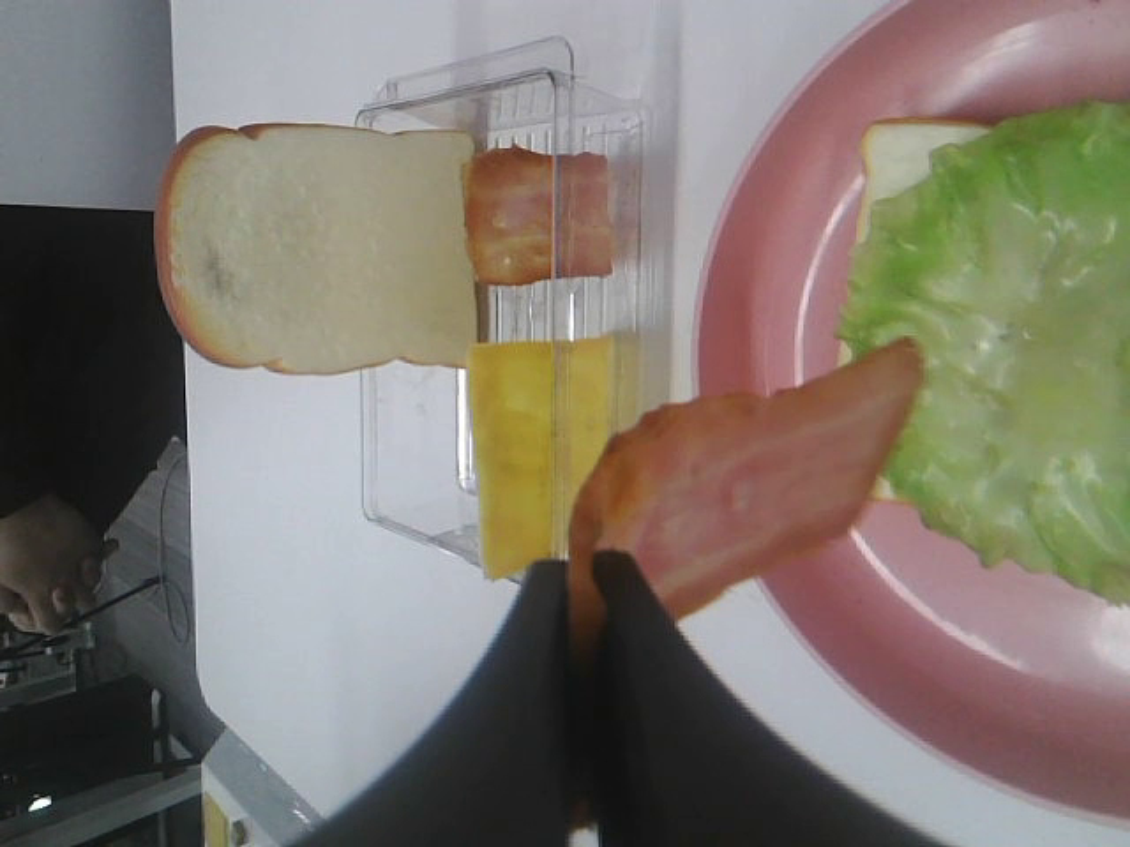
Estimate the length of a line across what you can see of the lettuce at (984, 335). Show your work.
Physical size ~ 10.8 cm
Edges: (984, 127), (984, 565)
Size in pixels = 565 - 127 = 438 px
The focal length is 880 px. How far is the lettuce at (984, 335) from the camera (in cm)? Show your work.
Depth = focal length * physical size / size in pixels = 880 * 10.8 / 438 = 21.7 cm
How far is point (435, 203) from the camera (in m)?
0.381
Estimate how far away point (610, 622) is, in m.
0.098
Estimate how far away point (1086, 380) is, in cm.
20.3
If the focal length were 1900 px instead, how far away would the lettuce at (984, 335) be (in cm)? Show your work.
Depth = focal length * physical size / size in pixels = 1900 * 10.8 / 438 = 46.8 cm
